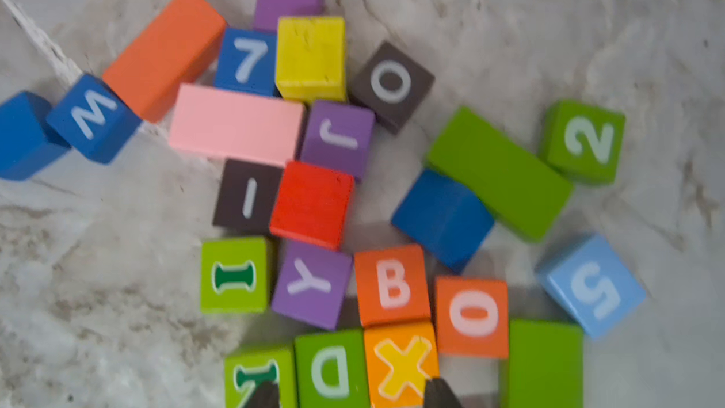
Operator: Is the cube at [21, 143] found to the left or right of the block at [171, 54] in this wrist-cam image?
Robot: left
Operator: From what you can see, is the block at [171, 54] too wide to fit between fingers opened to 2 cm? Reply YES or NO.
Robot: YES
